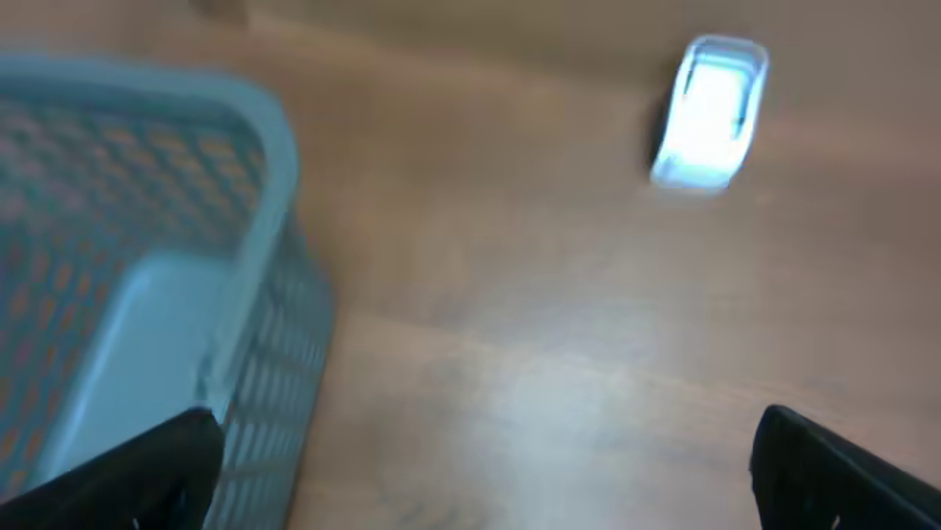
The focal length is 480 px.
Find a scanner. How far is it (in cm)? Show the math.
Location: (710, 112)
Edge pixels: (692, 188), (731, 39)
Apparent size = sqrt((731 - 692)^2 + (188 - 39)^2) = 154 px
Actual size ≈ 16.7 cm
Distance = focal length * actual size / apparent size = 480 * 16.7 / 154 = 52.1 cm
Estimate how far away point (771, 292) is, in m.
0.524
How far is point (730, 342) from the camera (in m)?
0.504
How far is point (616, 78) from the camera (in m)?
0.625
